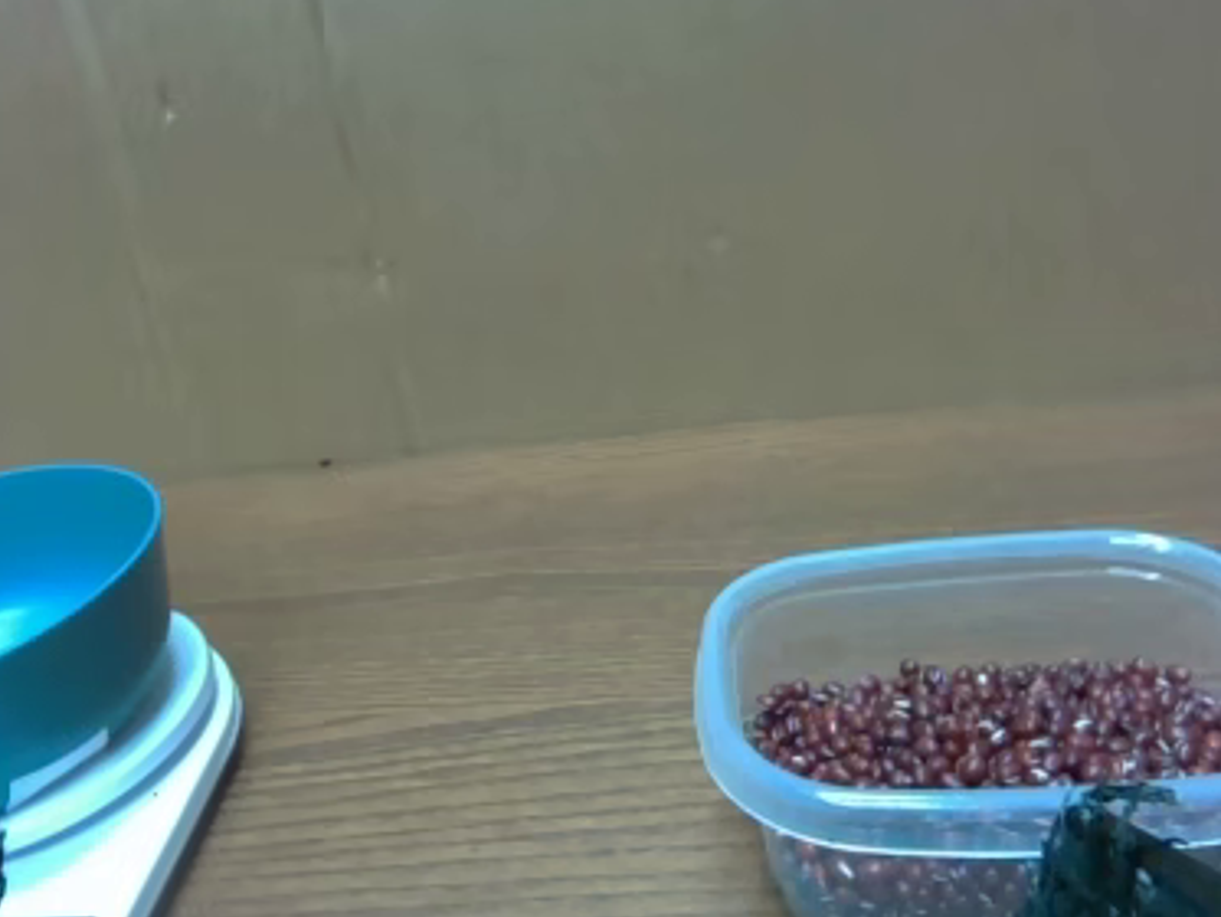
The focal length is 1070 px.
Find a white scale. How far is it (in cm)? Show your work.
Position in the image: (109, 813)
Endpoints: (12, 807), (164, 883)
Apparent size = sqrt((164 - 12)**2 + (883 - 807)**2) = 170 px
Physical size ~ 5.7 cm
Depth = focal length * physical size / apparent size = 1070 * 5.7 / 170 = 35.9 cm
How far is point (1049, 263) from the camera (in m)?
0.56
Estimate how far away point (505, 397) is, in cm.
63.2
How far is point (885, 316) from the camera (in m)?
0.58
